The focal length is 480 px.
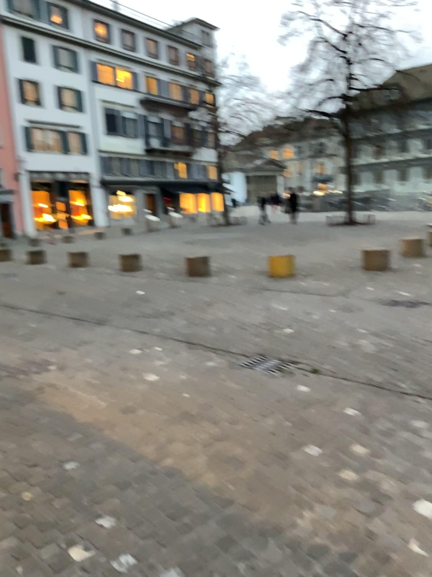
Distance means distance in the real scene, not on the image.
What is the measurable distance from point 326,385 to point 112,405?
65.7 inches

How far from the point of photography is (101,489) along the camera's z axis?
8.13 feet

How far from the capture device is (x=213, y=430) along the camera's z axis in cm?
313

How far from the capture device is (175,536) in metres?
2.08

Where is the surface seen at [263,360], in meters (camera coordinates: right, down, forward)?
(0.46, 0.74, 4.54)

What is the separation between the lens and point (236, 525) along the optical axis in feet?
7.04

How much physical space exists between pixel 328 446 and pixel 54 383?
2444 mm

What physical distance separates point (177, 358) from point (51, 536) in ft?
8.73

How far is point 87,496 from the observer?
7.95 feet

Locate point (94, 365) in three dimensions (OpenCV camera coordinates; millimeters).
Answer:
(-1155, 794, 4613)

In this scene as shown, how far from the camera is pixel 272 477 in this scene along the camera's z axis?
99.3 inches

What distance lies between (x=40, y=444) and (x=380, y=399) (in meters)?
2.35

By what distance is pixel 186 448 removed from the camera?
2.89 meters

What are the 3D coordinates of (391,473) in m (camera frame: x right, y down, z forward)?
(0.92, 0.99, 2.50)

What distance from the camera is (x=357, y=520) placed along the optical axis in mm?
2139

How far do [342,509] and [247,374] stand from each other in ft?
6.62

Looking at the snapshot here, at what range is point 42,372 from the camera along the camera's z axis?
4.47 m
